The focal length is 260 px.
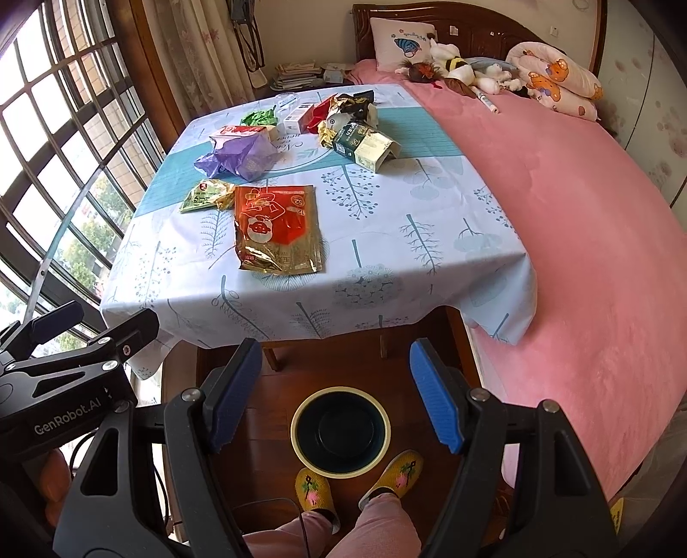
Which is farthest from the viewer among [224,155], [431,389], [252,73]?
[252,73]

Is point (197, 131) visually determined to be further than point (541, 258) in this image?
Yes

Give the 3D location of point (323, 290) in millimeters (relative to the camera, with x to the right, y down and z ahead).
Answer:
(-14, 25, 301)

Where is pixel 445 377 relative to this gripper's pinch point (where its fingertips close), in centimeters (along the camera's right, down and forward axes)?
(4.1, 0.5, -4.1)

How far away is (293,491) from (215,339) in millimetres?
671

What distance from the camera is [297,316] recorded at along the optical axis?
34.8 centimetres

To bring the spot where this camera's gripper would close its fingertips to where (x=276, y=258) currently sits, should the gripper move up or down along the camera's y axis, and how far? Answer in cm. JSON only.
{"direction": "up", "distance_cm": 4.9}

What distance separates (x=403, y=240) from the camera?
31.7 centimetres

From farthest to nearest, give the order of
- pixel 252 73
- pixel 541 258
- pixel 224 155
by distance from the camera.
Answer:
pixel 252 73 → pixel 541 258 → pixel 224 155

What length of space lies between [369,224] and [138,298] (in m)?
0.349

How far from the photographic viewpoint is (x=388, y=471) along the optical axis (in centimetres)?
62.2

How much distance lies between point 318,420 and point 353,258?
66.4 centimetres

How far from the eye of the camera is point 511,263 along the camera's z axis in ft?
0.988

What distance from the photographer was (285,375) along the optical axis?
2.848 ft

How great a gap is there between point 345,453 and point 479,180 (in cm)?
82.7

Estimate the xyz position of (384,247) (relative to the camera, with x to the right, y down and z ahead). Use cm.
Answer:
(5.9, -2.6, 31.4)

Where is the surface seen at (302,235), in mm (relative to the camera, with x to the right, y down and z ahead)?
(-42, -42, 331)

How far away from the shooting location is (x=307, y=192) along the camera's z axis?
376 millimetres

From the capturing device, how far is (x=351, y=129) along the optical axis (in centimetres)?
38.1

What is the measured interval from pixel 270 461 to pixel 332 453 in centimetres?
22.2

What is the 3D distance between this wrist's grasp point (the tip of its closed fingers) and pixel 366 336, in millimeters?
826

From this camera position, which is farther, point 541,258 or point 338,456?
point 338,456

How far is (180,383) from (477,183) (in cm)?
93.3

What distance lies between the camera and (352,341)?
3.017 ft

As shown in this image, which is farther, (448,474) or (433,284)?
(448,474)

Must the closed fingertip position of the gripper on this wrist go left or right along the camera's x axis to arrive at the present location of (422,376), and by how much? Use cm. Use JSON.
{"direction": "right", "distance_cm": 3.6}

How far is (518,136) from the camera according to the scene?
0.705 meters
